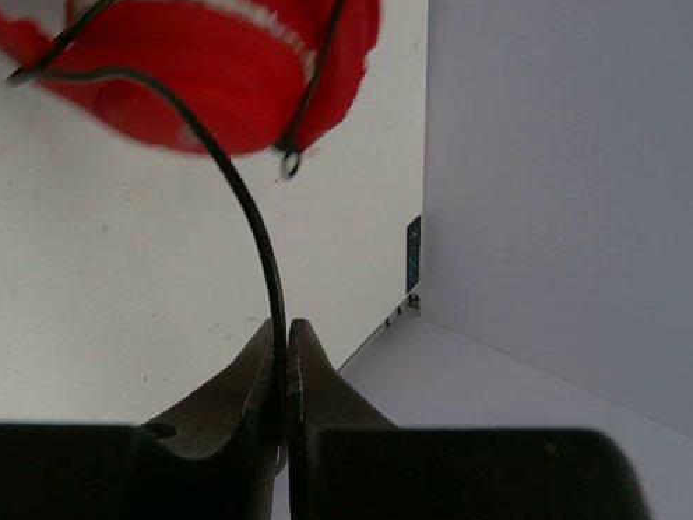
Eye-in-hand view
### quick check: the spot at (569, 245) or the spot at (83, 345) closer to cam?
spot at (83, 345)

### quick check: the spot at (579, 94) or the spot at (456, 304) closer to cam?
spot at (579, 94)

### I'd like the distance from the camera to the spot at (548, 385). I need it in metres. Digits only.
0.697

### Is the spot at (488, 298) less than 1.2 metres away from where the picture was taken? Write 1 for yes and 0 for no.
1

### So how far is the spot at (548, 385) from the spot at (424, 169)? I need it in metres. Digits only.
0.311

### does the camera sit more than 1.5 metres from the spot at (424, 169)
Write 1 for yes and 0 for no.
0

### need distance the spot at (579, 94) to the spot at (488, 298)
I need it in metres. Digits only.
0.284

